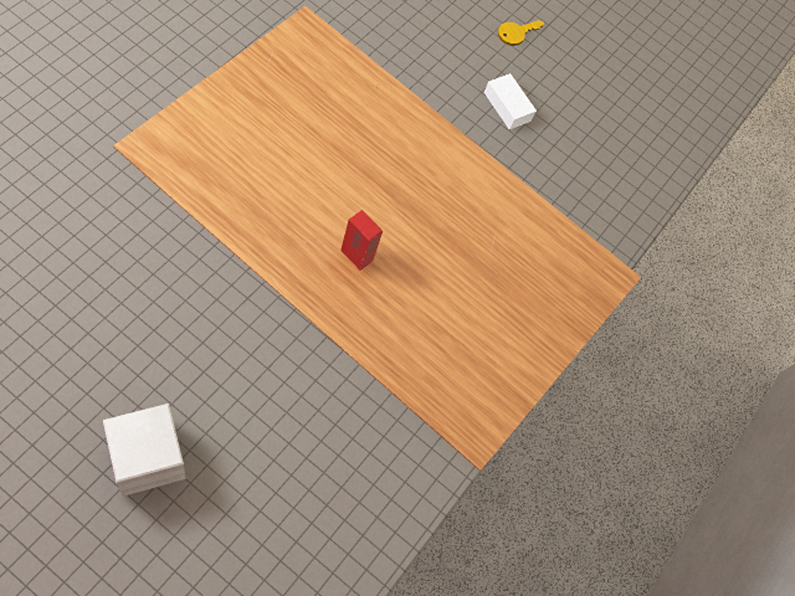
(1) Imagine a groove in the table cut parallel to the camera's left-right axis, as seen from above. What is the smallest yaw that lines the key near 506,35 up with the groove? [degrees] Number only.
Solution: 46
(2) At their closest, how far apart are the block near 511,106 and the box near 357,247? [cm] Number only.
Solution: 19.0
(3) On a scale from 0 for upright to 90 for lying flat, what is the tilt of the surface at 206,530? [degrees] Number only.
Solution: 90
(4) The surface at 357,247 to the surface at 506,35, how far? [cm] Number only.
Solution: 29.6
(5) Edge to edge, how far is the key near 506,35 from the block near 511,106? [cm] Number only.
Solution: 4.8
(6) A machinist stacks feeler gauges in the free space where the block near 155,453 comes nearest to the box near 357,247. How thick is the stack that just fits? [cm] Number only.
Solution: 18.7
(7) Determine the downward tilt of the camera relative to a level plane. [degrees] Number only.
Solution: 63
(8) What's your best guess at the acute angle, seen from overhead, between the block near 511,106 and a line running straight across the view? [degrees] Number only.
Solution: 60
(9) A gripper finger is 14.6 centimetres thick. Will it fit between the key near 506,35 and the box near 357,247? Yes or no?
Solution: Yes
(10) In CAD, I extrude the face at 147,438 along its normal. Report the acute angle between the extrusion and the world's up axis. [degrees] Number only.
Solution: 0
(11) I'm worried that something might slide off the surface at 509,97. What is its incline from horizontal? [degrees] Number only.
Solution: 1
